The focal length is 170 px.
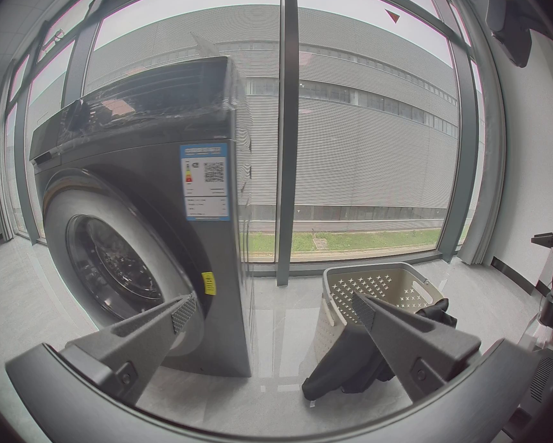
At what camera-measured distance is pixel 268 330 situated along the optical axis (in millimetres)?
653

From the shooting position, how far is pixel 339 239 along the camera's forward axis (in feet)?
3.373

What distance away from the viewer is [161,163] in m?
0.193

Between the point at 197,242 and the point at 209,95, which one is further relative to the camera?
the point at 197,242

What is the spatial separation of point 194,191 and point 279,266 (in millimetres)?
731

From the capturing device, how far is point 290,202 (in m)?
0.753

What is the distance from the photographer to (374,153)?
0.833m

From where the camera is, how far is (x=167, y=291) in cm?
23.0

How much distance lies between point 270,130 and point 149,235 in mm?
743

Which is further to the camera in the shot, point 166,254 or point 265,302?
point 265,302

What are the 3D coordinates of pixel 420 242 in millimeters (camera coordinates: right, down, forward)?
(1188, 186, 1124)

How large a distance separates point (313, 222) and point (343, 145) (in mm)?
460

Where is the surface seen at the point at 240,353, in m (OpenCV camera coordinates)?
(-0.092, 0.350, 0.370)

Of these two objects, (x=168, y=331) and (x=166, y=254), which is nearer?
(x=168, y=331)

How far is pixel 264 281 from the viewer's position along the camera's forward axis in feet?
3.150

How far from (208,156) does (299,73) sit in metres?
0.805

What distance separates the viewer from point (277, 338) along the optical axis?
61.8 centimetres
